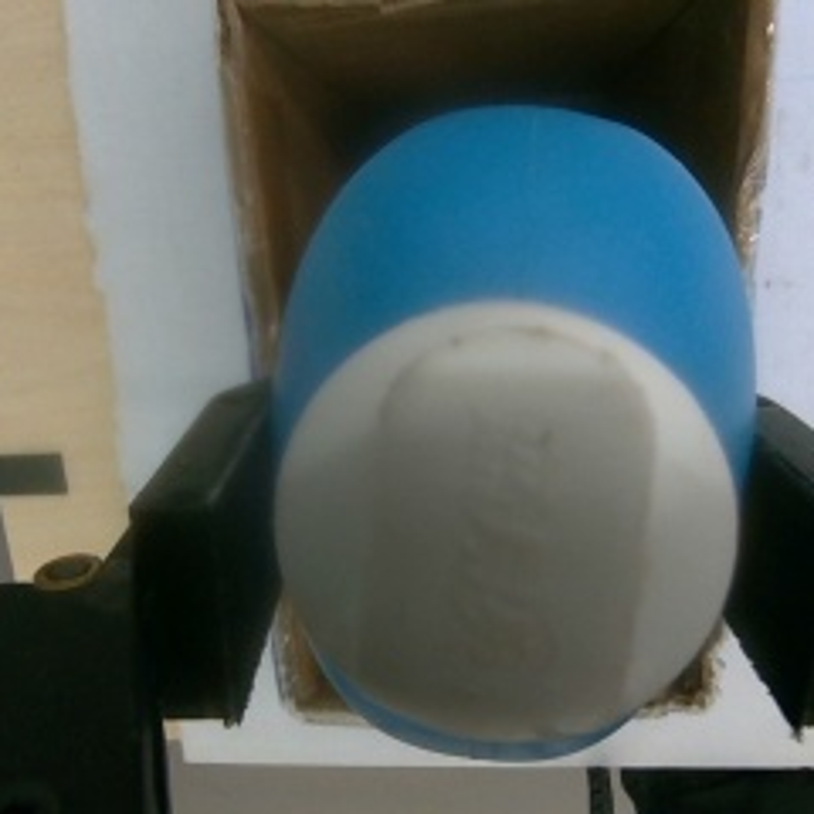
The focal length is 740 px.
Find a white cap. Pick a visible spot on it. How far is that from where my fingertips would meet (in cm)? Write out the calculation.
Where the fingertips would meet: pixel (477, 456), depth ~ 11.4 cm
White cap: pixel (507, 510), depth ~ 6.9 cm
Ahead = object depth - fingertip depth = 6.9 - 11.4 = -4.5 cm
Right of the fingertips ~ -0.1 cm
Down from the fingertips ~ 0.2 cm
Straight-line distance = sqrt(ahead**2 + right**2 + down**2) = sqrt((-4.5)**2 + (-0.1)**2 + 0.2**2) = 4.5 cm
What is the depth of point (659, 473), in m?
0.07
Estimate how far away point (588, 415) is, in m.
0.07
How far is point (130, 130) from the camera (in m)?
0.31
